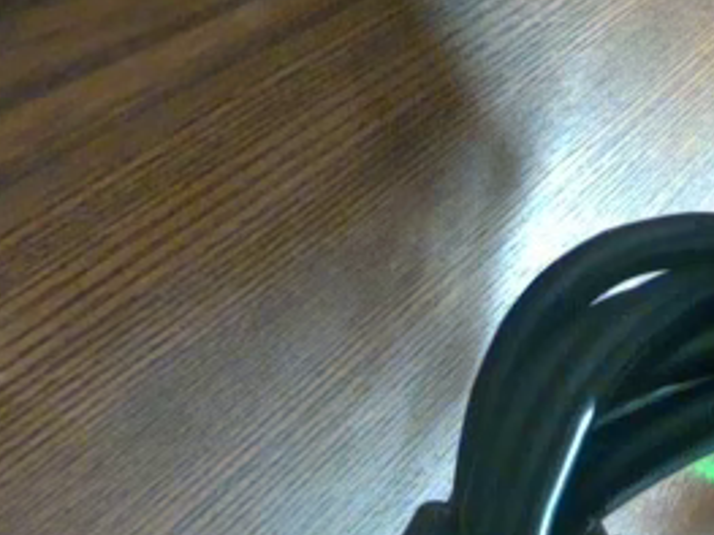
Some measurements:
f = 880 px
pixel (519, 237) z-depth: 8.5 inches
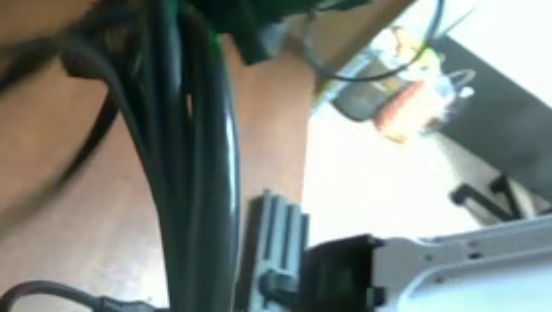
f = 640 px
pixel (487, 87) z-depth: 112.0 inches
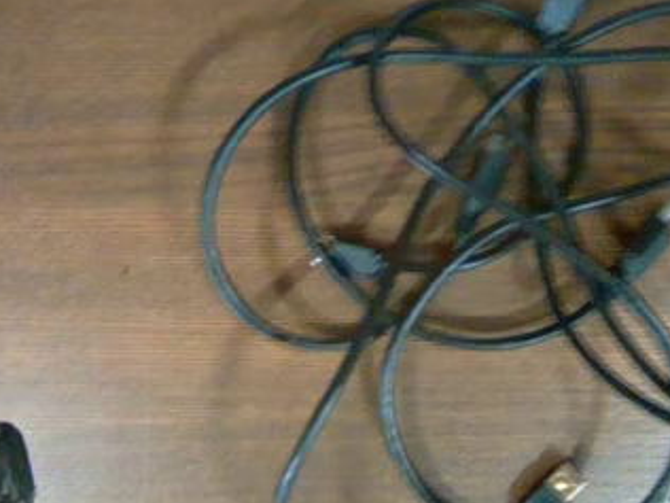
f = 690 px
pixel (172, 353) z-depth: 12.3 inches
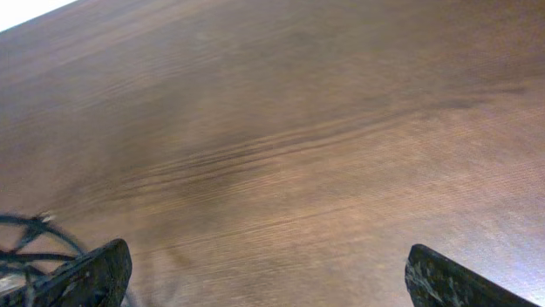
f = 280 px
pixel (416, 255) z-depth: 3.5 inches
